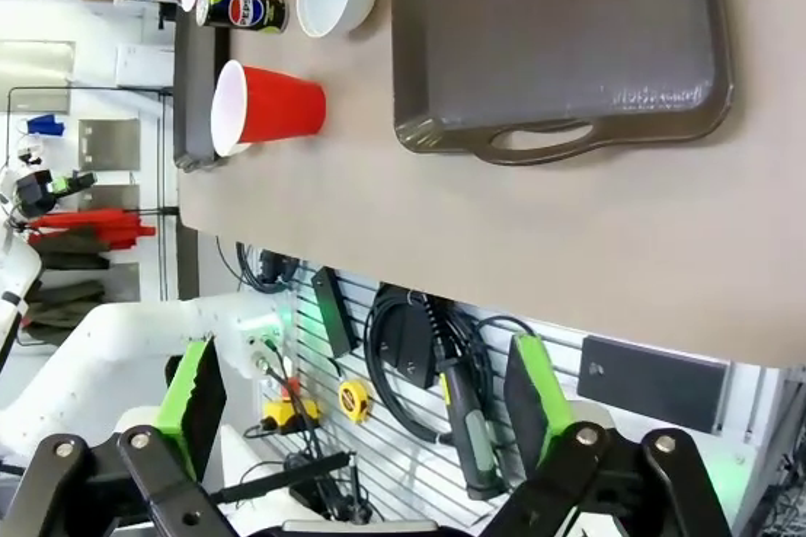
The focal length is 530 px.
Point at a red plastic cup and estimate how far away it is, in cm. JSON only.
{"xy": [259, 104], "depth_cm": 54.4}
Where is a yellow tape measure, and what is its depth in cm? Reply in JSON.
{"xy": [354, 395], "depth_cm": 80.6}
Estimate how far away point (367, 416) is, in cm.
80.6
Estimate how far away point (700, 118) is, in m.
0.241
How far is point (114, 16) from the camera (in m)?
3.520
